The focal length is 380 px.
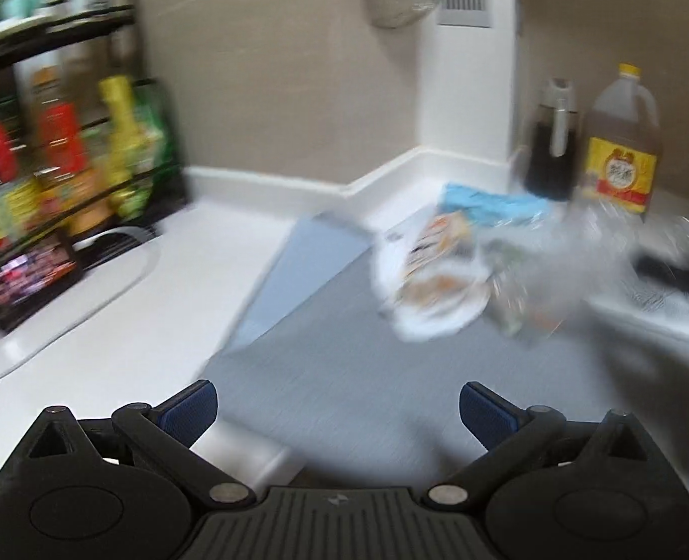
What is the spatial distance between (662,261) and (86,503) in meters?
0.526

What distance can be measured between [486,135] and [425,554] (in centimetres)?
57.3

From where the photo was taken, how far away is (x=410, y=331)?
0.981 feet

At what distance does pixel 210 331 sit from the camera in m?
0.333

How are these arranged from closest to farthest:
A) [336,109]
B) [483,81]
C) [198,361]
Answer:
[198,361]
[336,109]
[483,81]

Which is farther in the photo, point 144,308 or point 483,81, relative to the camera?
point 483,81

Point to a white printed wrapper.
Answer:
(431, 280)

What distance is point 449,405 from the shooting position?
0.235m

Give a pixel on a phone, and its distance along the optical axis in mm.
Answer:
(29, 272), 357 mm

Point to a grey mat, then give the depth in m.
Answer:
[351, 355], 0.278 m

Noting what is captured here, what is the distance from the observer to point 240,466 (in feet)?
0.715

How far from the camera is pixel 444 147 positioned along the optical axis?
0.558 metres

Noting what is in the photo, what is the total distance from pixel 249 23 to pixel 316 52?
0.340 ft

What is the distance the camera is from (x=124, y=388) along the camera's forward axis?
0.898ft

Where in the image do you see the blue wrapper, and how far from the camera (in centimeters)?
(490, 207), 42.1 centimeters

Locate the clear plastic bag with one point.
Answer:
(565, 269)

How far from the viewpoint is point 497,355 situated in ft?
0.904

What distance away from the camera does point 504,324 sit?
307 mm

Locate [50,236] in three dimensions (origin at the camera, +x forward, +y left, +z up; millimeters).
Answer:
(381, 388, 62)

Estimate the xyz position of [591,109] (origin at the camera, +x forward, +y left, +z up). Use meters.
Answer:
(0.443, -0.382, 0.266)

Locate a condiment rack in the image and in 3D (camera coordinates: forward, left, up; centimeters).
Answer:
[48, 170], at (37.3, 39.8, 15.3)

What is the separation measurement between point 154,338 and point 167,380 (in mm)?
64
